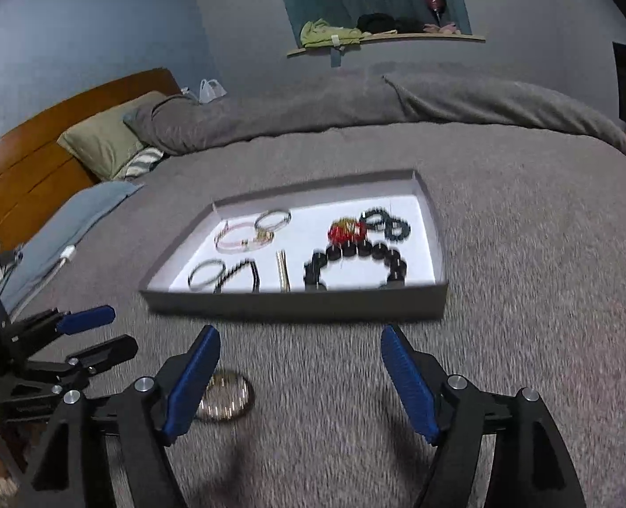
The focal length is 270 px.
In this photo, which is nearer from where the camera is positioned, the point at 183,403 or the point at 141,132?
the point at 183,403

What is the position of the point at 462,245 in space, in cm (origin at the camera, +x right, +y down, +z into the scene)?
(13.9, -0.9, 22.8)

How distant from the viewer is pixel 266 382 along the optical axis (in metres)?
0.168

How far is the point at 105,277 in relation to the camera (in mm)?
357

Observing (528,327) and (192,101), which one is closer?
(528,327)

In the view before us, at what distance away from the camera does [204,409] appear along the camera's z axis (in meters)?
0.153

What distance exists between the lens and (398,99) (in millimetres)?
587

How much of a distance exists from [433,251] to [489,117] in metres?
0.546

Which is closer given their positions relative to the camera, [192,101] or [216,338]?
[216,338]

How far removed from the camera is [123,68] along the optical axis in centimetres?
108.9

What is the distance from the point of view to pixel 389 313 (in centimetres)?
18.2

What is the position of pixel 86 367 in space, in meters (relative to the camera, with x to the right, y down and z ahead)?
(-0.137, 0.068, 0.112)

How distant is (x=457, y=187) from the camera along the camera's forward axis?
1.022 feet

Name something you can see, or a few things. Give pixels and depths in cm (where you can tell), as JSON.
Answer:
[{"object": "large black bead bracelet", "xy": [354, 250]}, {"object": "gold bracelet", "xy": [230, 398]}, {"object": "pearl clip", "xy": [281, 269], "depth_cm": 26.6}, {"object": "dark beaded strand", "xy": [239, 272]}]

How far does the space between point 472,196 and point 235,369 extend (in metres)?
0.316

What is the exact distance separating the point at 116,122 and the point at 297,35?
160.8 centimetres

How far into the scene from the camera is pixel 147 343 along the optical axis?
222mm

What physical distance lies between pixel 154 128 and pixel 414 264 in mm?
1166
